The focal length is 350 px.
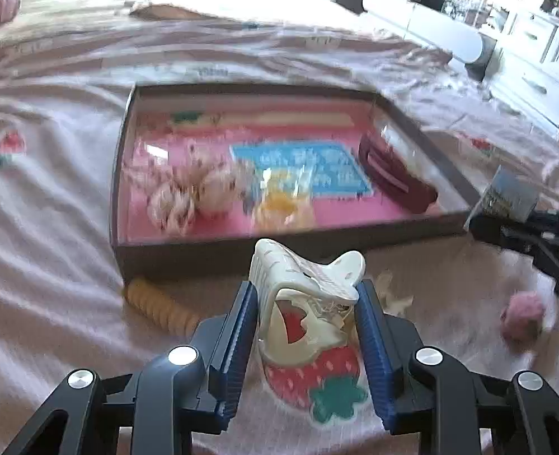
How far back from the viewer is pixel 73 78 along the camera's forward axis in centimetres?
38.9

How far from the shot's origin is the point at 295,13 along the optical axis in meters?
0.92

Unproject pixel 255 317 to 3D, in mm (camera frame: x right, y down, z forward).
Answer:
(-8, 29, 109)

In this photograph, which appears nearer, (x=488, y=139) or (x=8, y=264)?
(x=8, y=264)

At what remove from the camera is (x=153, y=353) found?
6.60 inches

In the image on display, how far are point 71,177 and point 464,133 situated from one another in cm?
49.7

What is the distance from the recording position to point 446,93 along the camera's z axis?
57.0 cm

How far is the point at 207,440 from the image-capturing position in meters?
0.14

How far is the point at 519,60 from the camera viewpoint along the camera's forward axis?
1.10 meters

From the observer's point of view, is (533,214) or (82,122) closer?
(533,214)

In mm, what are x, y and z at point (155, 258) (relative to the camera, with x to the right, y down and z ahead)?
(-72, 18, 191)

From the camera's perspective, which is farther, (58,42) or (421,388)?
(58,42)

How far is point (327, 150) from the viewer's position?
345mm

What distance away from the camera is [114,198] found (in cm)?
20.6

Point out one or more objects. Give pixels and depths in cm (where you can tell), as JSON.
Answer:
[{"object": "bag", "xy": [282, 196], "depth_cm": 26.0}, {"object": "pink fluffy pompom", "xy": [522, 314], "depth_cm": 19.1}, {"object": "dark red clip", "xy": [397, 171], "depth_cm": 29.6}, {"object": "open box", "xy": [249, 238]}, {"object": "tan spiral hair tie", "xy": [162, 309]}]

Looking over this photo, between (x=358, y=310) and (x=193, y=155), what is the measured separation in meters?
0.19

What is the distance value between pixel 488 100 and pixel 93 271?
75.8 cm

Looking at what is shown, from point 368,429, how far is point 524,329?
0.13m
